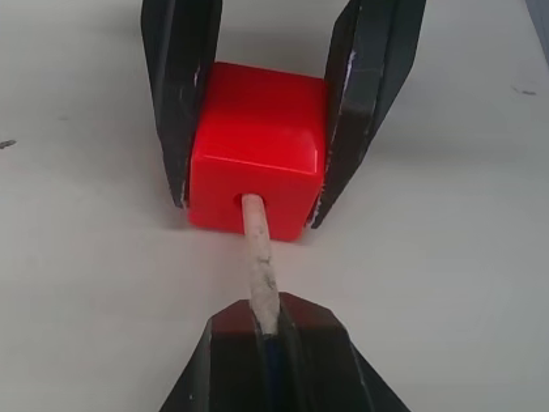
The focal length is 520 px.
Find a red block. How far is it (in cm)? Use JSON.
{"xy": [260, 136], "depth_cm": 11.3}
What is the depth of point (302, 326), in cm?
7.7
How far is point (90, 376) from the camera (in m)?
0.119
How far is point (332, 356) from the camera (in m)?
0.071
